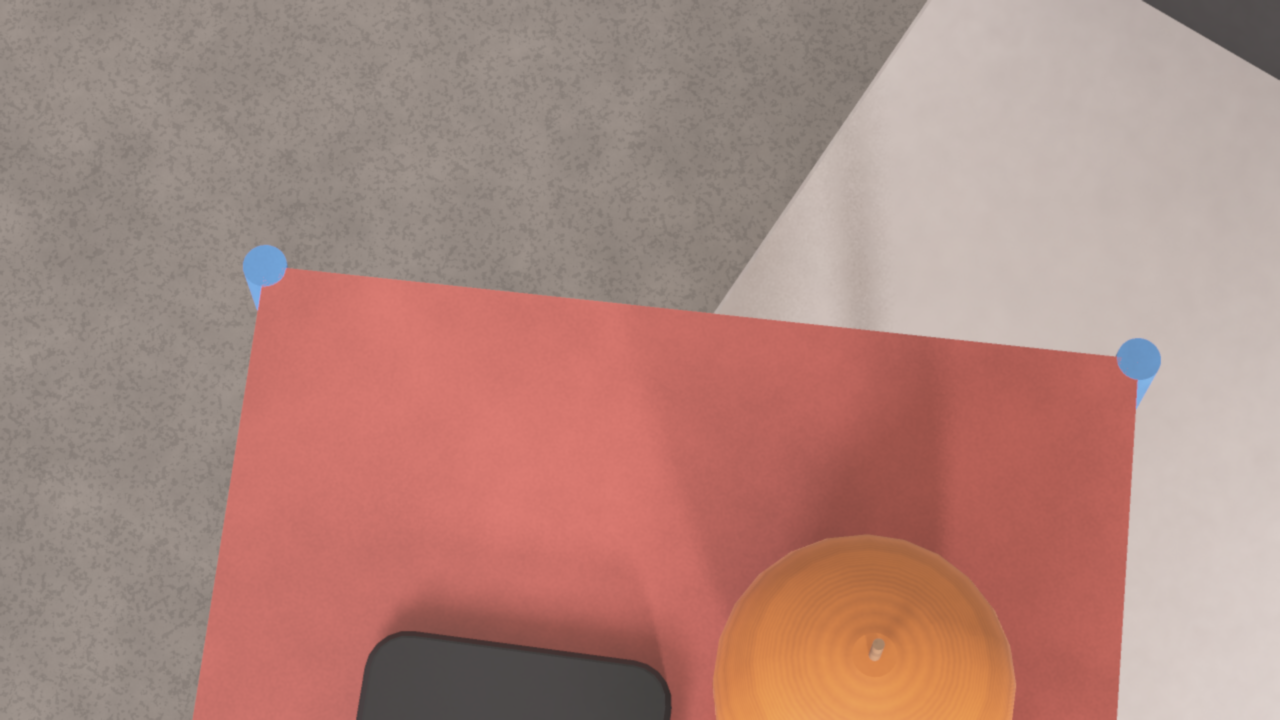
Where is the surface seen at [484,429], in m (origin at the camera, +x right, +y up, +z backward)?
(-0.037, -0.016, -0.700)

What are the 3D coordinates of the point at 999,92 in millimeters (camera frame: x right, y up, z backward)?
(171, 128, -1420)

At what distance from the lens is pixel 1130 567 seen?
4.421 ft

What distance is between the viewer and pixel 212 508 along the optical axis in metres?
2.318

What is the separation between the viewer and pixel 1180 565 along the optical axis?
53.07 inches

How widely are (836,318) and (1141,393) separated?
668 millimetres

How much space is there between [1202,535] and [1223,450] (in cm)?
4.2

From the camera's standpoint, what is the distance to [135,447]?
7.654 feet

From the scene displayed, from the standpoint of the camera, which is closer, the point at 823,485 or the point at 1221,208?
the point at 823,485

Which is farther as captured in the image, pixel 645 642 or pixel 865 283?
pixel 865 283

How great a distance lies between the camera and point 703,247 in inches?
94.03

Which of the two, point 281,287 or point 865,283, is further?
point 865,283

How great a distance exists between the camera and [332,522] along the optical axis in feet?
2.273

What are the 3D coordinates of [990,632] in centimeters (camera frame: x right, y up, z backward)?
(7.5, -5.8, -63.5)

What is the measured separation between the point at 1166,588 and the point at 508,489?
2.317ft

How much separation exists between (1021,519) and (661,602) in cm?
8.6

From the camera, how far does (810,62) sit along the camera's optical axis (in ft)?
8.003

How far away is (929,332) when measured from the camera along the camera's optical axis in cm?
138.2

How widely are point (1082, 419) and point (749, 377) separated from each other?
7.9cm

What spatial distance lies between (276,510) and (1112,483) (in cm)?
19.5

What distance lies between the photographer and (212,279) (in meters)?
2.377
